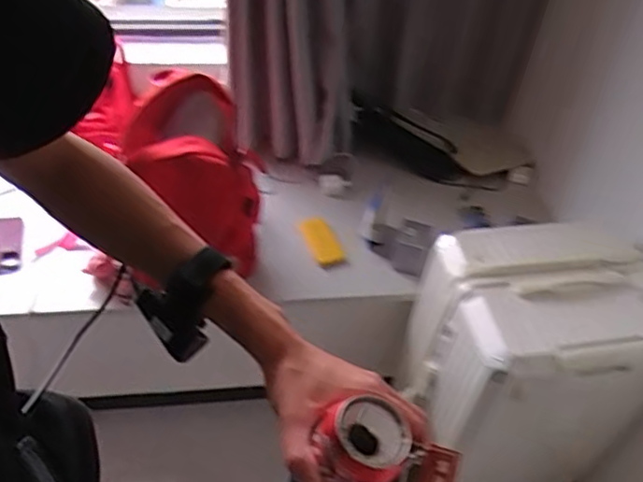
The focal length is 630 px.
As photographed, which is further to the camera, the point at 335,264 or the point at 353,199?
the point at 353,199

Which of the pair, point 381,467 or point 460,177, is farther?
point 460,177

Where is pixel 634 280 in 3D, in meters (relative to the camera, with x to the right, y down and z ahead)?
(0.597, 0.076, 1.197)

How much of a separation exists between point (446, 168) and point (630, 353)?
82.7 centimetres

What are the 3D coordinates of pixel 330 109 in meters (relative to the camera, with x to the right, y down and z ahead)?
(0.024, -0.349, 1.667)

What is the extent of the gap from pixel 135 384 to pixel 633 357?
3.877 ft

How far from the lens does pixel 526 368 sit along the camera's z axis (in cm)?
105.0

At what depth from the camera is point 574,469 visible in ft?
4.666

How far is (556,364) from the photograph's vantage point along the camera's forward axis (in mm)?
1070

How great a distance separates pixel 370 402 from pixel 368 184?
1275 mm

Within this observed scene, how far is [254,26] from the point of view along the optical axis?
1.506 metres

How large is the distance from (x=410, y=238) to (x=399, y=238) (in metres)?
0.037

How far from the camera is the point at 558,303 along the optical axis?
1.124 metres

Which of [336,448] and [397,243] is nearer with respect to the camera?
[336,448]

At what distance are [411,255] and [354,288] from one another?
0.161 meters

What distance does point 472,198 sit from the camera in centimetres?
174.9

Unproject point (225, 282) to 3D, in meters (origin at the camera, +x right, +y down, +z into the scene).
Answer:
(-0.080, 0.035, 0.525)

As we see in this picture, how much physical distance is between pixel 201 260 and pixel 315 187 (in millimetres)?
1233

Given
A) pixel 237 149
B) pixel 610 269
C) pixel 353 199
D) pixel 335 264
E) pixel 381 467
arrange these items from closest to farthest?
pixel 381 467
pixel 610 269
pixel 237 149
pixel 335 264
pixel 353 199

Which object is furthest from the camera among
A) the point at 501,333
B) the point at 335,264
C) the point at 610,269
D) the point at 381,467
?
the point at 335,264

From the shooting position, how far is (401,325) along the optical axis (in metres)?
1.415

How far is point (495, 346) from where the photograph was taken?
3.470ft

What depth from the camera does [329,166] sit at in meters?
1.773
